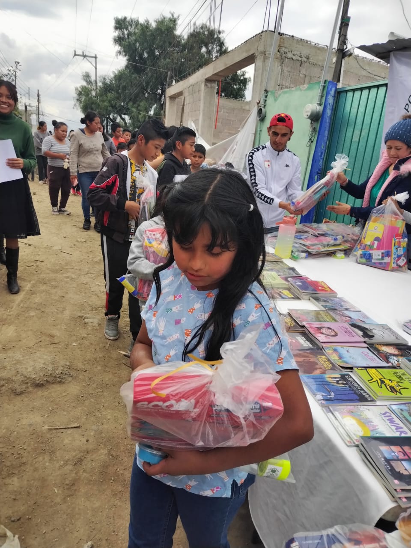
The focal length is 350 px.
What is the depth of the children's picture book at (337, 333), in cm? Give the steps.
Endpoints: (304, 325), (363, 341)
Actual size ≈ 27.5 cm
Apparent size = √((363 − 304)² + (341 − 325)²) = 61 px
Depth = focal length × actual size ÷ apparent size = 350 × 27.5 ÷ 61 = 157.8 cm
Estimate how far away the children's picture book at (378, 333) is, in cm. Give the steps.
Endpoints: (349, 324), (408, 343)
Actual size ≈ 28.7 cm
Apparent size = √((408 − 349)² + (343 − 324)²) = 62 px
Depth = focal length × actual size ÷ apparent size = 350 × 28.7 ÷ 62 = 162.0 cm
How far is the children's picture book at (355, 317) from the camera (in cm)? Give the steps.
Endpoints: (327, 311), (376, 322)
Actual size ≈ 25.1 cm
Apparent size = √((376 − 327)² + (322 − 311)²) = 50 px
Depth = focal length × actual size ÷ apparent size = 350 × 25.1 ÷ 50 = 175.7 cm
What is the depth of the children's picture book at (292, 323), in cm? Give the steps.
Endpoints: (281, 314), (299, 332)
Actual size ≈ 11.7 cm
Apparent size = √((299 − 281)² + (332 − 314)²) = 25 px
Depth = focal length × actual size ÷ apparent size = 350 × 11.7 ÷ 25 = 163.8 cm
